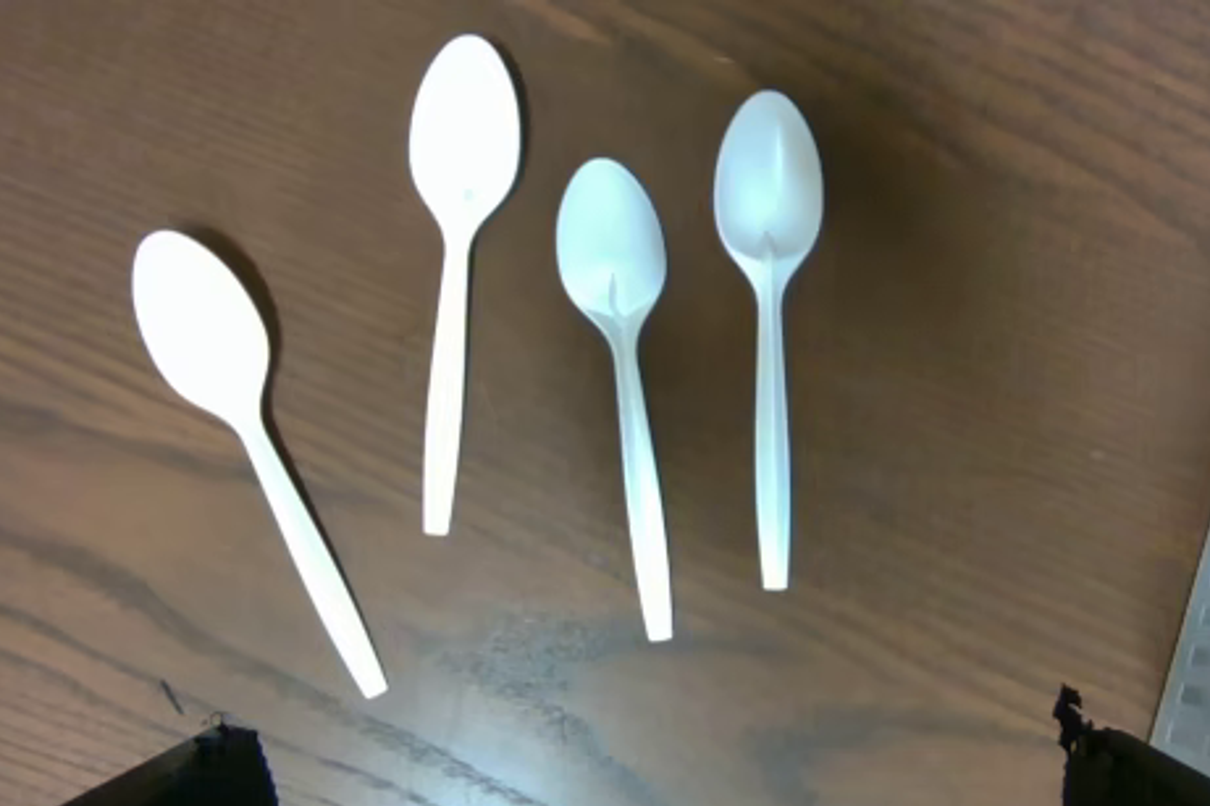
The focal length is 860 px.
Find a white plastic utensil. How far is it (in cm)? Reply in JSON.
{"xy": [468, 119], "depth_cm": 29.1}
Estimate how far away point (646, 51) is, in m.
0.303
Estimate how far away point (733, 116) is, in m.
0.302
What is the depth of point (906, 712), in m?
0.289
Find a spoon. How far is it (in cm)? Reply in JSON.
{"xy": [198, 316], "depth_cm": 28.3}
